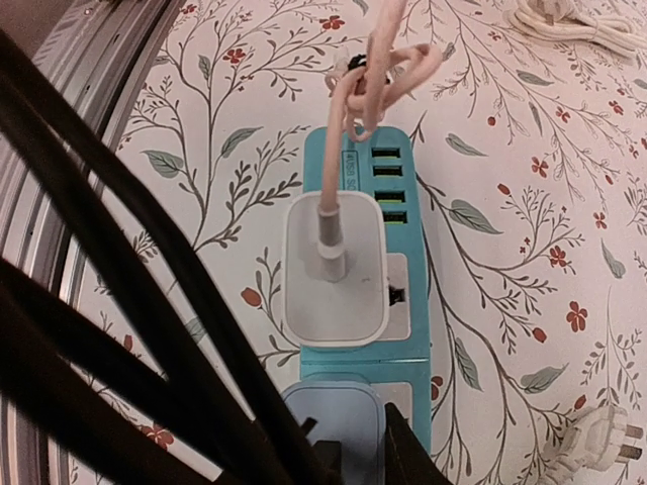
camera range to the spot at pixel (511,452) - 5.2 inches.
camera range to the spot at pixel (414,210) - 5.5 inches.
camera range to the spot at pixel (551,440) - 5.2 inches.
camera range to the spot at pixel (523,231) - 6.7 inches.
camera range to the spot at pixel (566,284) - 6.3 inches.
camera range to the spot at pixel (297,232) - 3.8 inches.
